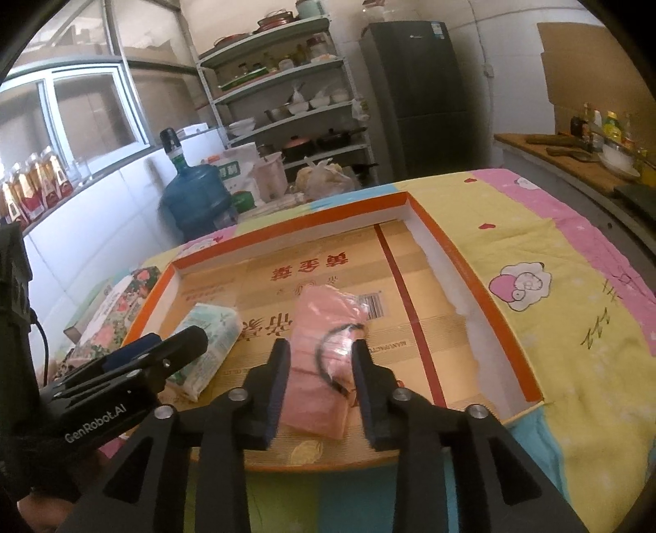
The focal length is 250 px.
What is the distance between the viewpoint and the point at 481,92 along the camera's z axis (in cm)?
112.0

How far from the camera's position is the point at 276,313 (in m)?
0.203

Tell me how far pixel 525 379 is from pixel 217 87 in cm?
210.4

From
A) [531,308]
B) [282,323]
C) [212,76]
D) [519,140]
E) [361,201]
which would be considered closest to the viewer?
[531,308]

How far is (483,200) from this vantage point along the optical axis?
0.253m

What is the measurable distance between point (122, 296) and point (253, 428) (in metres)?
0.245

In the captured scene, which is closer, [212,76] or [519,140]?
[519,140]

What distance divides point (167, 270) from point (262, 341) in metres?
0.182

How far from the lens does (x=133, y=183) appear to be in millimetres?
690

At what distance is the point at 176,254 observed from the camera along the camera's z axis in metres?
0.401

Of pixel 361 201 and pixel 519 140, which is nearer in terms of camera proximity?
pixel 361 201

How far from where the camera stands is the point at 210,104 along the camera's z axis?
1332 mm

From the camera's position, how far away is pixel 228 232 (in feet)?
1.289

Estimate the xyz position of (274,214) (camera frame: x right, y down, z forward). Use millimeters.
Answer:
(-79, -107, 396)

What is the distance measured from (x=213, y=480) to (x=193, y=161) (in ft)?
4.785

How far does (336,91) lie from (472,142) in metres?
1.035

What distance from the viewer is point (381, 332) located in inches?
6.33

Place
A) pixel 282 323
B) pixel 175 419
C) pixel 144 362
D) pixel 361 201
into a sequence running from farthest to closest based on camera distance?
pixel 361 201 > pixel 282 323 > pixel 144 362 > pixel 175 419

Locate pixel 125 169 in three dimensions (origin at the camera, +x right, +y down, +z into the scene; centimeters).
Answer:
(-72.1, -40.5, 64.5)

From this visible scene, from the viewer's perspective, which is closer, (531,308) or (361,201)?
(531,308)

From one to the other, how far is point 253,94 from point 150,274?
2.001 meters

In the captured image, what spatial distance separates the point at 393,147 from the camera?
1.637 m

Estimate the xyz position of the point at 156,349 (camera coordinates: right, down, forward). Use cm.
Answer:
(-9.2, 3.8, 11.4)
